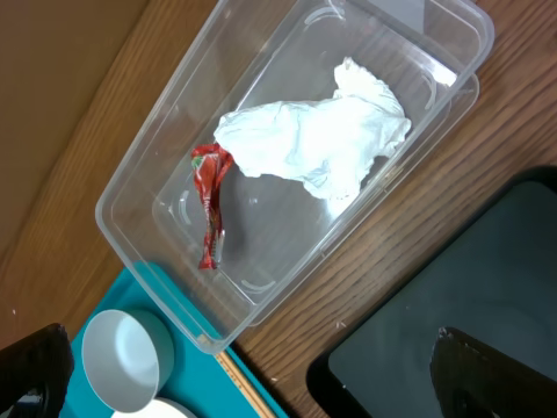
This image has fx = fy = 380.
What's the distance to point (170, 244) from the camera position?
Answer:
446 mm
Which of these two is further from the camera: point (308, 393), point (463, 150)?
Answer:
point (308, 393)
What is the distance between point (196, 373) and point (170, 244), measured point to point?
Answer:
156 mm
